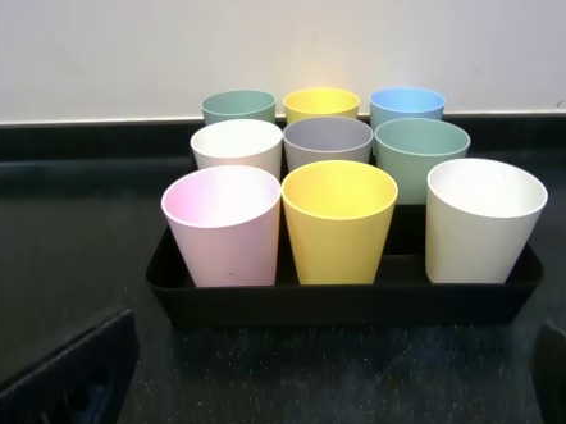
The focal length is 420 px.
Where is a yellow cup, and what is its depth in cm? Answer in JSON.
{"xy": [341, 219], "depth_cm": 24.4}
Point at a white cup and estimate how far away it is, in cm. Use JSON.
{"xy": [484, 219], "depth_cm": 24.4}
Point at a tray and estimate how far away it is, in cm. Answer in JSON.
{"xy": [347, 299], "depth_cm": 27.5}
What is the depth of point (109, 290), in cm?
33.0
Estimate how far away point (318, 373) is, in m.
0.264
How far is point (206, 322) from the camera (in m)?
0.289
